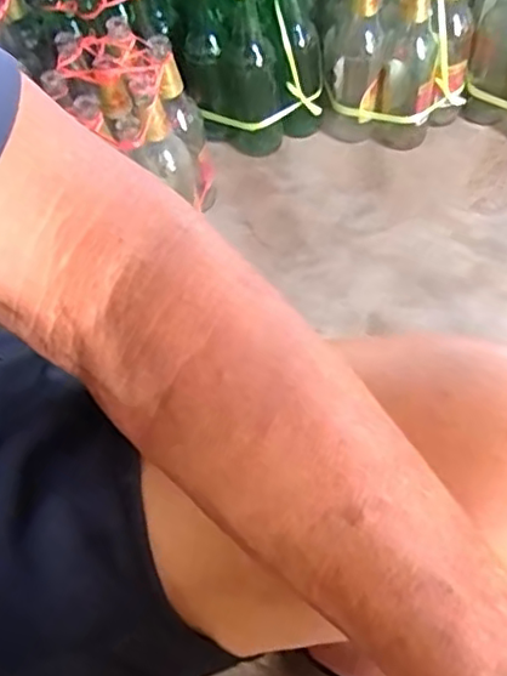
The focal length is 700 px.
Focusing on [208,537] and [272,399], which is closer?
[272,399]

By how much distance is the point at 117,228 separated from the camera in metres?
0.236

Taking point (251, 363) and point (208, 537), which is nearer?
point (251, 363)

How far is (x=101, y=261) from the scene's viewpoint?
23.3cm

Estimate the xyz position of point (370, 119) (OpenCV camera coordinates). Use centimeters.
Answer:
(17.0, -31.9, 102.8)

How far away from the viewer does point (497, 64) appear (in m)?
1.025

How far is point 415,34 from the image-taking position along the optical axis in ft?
2.971

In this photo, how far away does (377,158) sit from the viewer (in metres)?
1.057

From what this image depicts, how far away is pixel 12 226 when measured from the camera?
0.224 meters

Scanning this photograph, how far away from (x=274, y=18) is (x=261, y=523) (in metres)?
0.882

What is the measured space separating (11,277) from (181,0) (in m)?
0.986

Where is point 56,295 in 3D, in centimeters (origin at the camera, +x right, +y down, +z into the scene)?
(-6.9, -1.5, 24.1)

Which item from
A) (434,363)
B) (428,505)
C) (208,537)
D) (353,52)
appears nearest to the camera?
(428,505)

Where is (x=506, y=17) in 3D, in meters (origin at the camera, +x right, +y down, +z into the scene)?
(0.343, -0.435, 0.962)

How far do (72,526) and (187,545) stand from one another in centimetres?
5.5

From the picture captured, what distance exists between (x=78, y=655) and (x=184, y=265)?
228mm

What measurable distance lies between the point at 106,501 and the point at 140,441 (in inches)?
3.08

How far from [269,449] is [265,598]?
0.132 metres

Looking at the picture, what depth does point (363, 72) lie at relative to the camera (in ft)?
3.246

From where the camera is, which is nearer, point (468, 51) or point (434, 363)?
point (434, 363)

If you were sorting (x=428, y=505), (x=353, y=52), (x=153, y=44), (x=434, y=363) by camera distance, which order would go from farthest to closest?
1. (x=353, y=52)
2. (x=153, y=44)
3. (x=434, y=363)
4. (x=428, y=505)

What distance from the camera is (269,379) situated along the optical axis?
225mm

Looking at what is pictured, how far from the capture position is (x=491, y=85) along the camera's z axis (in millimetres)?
1011
